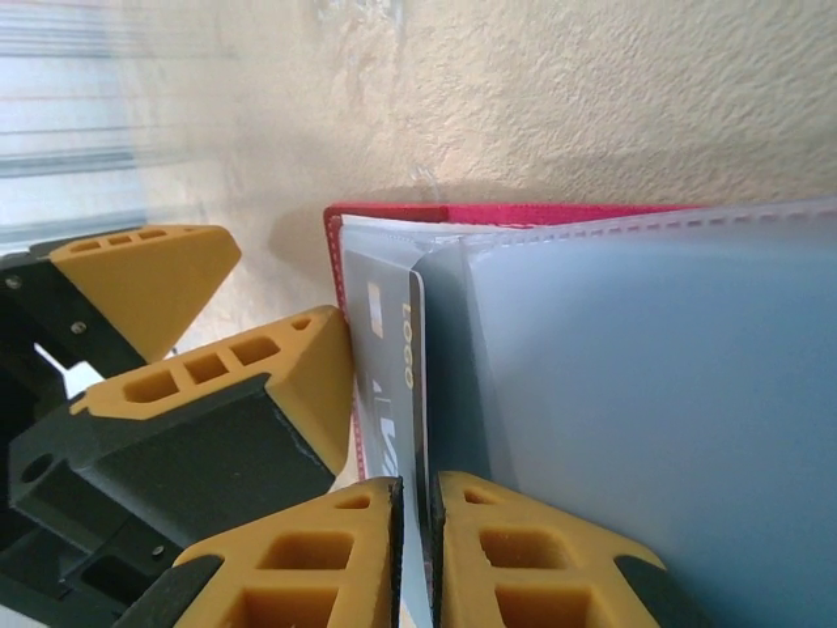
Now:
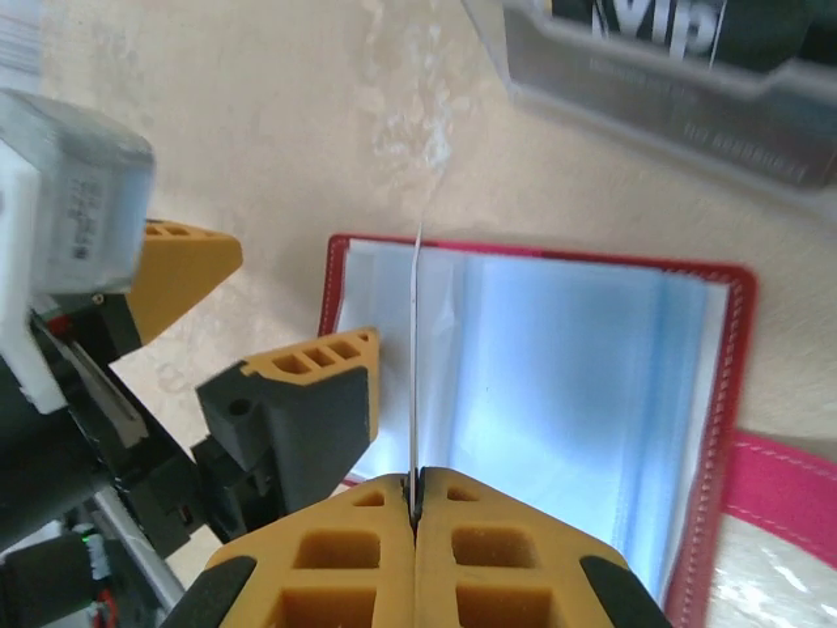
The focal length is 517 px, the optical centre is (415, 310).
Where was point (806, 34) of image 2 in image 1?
out of view
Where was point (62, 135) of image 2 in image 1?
out of view
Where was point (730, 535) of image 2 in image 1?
out of view
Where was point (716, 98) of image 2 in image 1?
out of view
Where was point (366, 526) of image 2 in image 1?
on the gripper
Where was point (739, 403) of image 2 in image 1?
out of view
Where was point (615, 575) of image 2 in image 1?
on the gripper
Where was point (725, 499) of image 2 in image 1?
out of view
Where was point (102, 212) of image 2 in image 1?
out of view
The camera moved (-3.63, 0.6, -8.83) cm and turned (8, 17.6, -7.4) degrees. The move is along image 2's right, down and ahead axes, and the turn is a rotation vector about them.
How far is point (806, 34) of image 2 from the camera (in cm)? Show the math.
Match in image 1: out of view, so can't triangulate
Depth by eye ~ 8.6 cm
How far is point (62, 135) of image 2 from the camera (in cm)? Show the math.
Match in image 1: out of view, so can't triangulate
Depth by eye ~ 11.6 cm
